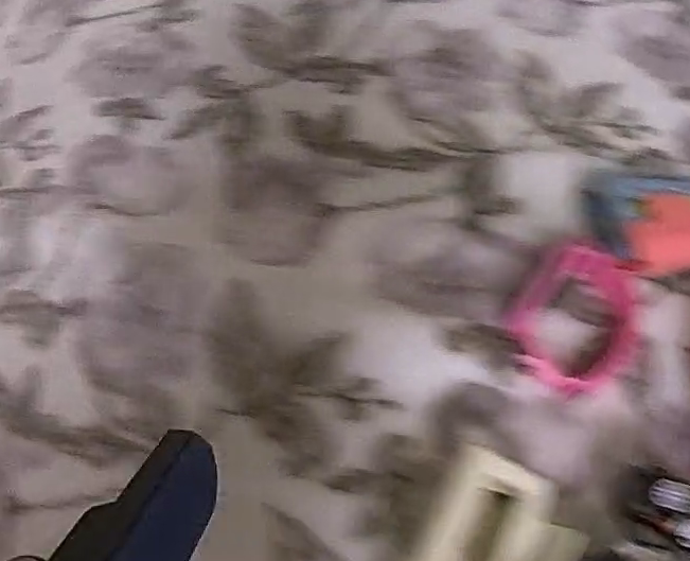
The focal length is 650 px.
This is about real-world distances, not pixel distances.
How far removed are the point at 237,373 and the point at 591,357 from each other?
0.144m

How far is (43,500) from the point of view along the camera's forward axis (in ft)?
0.783

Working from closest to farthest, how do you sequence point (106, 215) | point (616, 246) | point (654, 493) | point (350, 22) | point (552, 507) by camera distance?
point (654, 493)
point (552, 507)
point (616, 246)
point (106, 215)
point (350, 22)

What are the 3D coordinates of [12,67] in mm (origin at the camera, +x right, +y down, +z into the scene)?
(-207, -123, 344)

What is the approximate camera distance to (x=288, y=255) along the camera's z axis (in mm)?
280

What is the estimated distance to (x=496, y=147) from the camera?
29.8 cm

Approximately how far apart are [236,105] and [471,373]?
0.575 ft

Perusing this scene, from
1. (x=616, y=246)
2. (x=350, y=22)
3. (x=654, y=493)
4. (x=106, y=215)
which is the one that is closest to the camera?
(x=654, y=493)

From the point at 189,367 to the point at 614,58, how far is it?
0.268 m

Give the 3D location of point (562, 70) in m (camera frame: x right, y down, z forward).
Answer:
(0.112, -0.112, 0.318)

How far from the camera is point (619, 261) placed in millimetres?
249

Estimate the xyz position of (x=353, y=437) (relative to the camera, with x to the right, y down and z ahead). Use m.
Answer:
(0.002, 0.060, 0.245)

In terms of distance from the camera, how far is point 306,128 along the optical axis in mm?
309

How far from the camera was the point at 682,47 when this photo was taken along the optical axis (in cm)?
32.3

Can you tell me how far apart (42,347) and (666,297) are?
276mm

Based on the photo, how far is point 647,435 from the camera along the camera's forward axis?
0.236 metres

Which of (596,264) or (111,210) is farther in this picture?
(111,210)

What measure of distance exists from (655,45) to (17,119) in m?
0.364

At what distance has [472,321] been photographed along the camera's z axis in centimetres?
26.1

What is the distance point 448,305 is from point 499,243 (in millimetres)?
38

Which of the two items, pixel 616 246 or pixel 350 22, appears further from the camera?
pixel 350 22

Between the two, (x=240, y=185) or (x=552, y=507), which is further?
(x=240, y=185)

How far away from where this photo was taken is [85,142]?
0.313 metres
